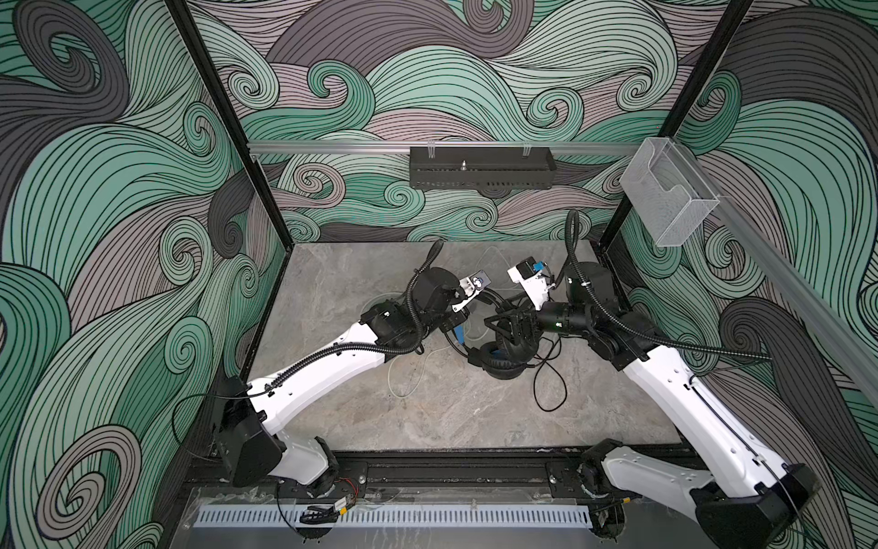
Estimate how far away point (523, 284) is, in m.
0.612
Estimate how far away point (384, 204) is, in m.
1.173
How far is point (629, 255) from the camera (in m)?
1.152
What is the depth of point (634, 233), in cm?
112.7
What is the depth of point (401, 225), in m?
1.227
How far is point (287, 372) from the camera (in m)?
0.445
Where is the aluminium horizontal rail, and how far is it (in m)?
(575, 146), 0.981 m
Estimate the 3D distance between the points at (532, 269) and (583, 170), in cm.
65.0
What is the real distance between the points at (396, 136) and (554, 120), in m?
0.456
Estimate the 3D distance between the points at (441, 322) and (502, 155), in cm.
60.4
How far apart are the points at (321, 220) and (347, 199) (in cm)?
14.0
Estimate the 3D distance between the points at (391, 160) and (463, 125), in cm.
24.4
